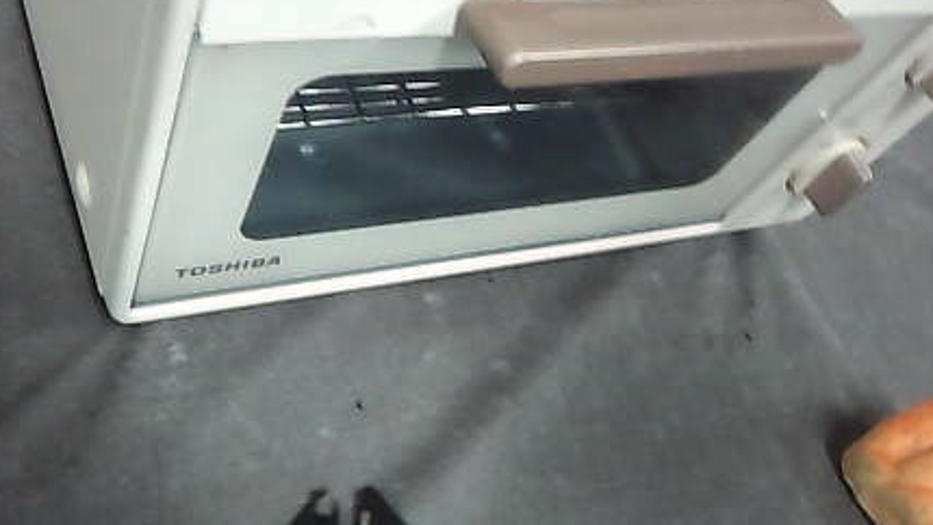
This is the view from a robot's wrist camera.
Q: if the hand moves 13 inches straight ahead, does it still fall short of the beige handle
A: Nope
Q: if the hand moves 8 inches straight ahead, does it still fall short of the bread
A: Yep
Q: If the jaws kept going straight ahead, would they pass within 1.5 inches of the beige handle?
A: Nope
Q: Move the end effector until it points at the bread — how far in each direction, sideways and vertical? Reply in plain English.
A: It needs 9.8 inches right and 6.3 inches down.
